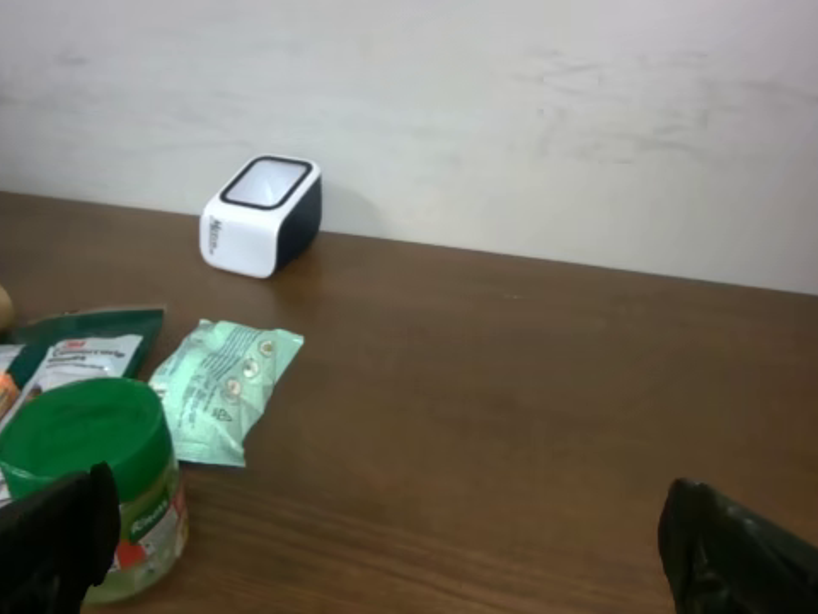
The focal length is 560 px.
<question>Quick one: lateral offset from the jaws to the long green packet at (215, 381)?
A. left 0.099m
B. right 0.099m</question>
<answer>A. left 0.099m</answer>
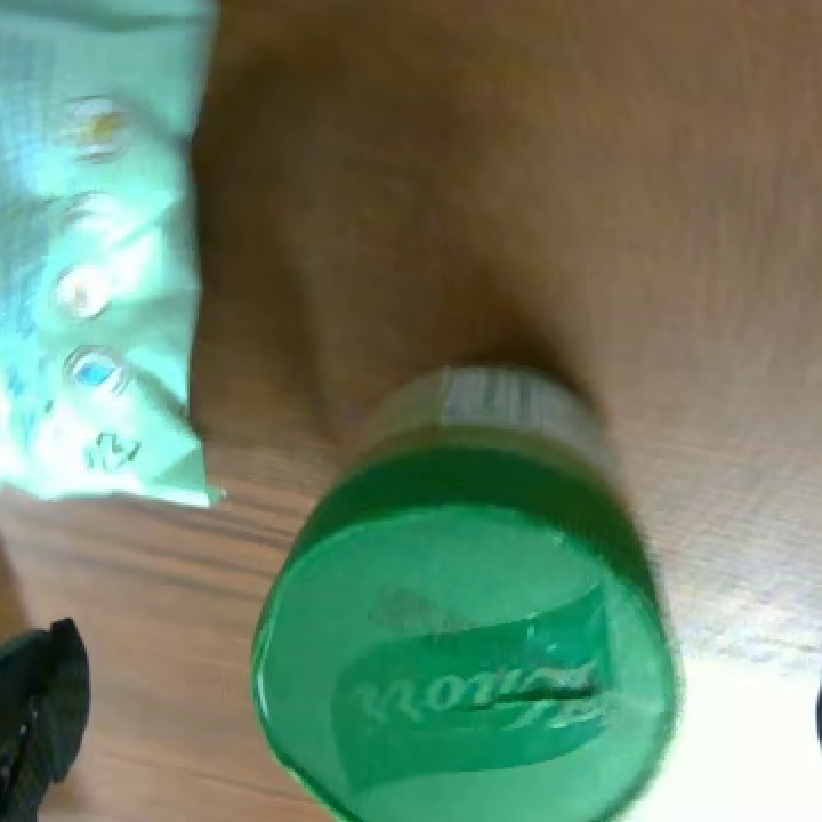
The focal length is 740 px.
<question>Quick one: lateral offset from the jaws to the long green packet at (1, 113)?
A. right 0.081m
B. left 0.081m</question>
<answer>B. left 0.081m</answer>
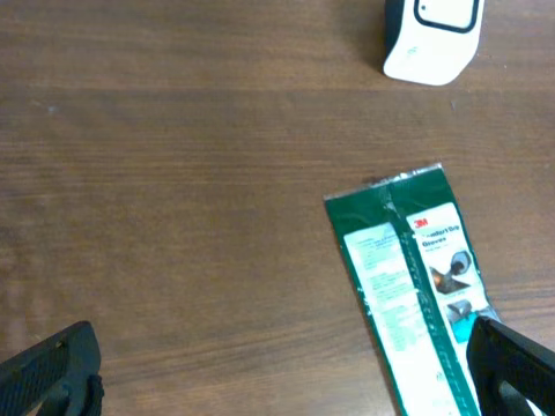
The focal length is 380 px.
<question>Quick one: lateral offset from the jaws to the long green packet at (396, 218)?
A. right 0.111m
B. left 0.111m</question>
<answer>A. right 0.111m</answer>
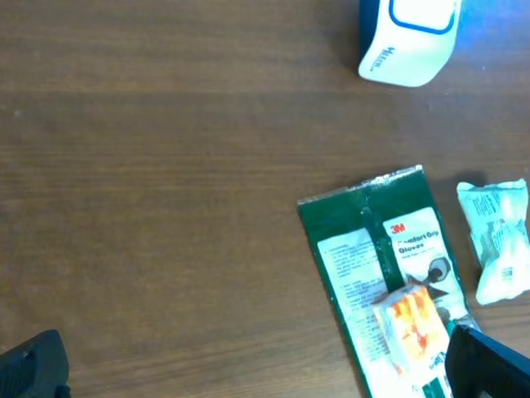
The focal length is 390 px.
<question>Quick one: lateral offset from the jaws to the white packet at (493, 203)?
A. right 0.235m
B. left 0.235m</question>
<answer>A. right 0.235m</answer>
